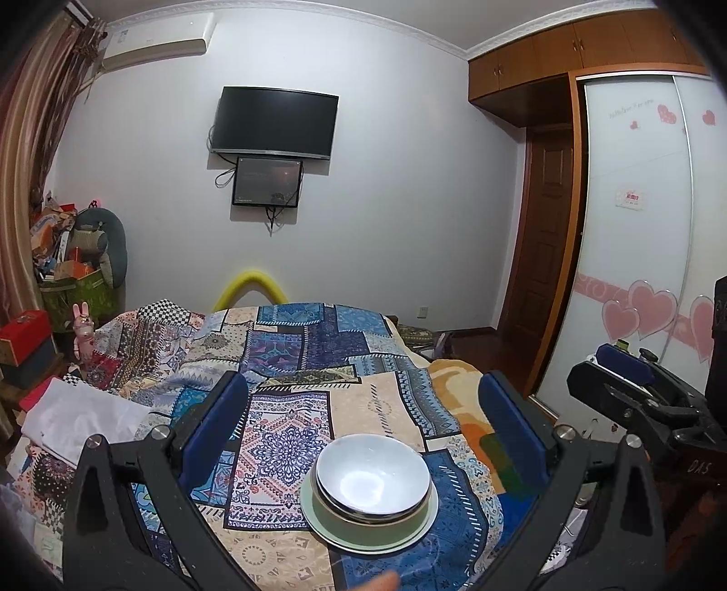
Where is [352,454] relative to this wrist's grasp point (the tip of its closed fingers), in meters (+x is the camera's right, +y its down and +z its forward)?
(-0.016, 0.193, 0.219)

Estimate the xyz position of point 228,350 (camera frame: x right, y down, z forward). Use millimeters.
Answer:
(-422, 177, 787)

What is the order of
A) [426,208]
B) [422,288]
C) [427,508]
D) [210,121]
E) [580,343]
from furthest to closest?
[422,288]
[426,208]
[210,121]
[580,343]
[427,508]

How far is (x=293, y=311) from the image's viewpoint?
1.04m

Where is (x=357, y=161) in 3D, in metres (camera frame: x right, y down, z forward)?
(-0.043, -0.851, 1.658)

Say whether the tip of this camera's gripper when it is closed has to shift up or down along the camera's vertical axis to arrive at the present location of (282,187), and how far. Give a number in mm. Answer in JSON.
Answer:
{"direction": "up", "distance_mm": 654}

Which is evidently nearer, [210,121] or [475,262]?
[210,121]

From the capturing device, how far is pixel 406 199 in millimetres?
1849

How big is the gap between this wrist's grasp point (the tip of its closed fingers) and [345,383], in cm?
51.5

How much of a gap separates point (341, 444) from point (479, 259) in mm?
2198

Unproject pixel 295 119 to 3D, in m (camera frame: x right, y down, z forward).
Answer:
(-0.405, -1.034, 1.388)

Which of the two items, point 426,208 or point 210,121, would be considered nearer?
point 210,121

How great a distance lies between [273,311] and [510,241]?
2171 mm

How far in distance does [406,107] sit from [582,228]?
1397 mm

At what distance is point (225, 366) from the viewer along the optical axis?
27.39 inches

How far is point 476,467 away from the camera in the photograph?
1.269ft

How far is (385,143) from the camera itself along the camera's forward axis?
167.7 cm

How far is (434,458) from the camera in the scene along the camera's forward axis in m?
0.43

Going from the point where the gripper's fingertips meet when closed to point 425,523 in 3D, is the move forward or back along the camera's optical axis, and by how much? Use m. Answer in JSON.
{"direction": "forward", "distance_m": 0.140}

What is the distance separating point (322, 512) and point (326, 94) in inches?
74.14

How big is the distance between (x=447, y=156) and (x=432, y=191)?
0.32 metres

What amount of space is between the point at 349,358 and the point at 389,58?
2002mm

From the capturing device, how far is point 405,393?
2.046 ft

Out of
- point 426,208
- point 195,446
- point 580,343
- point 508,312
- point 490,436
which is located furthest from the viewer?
point 508,312

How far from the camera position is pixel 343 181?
1.67 metres

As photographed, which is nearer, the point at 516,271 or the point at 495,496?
the point at 495,496

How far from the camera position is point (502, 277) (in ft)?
7.84
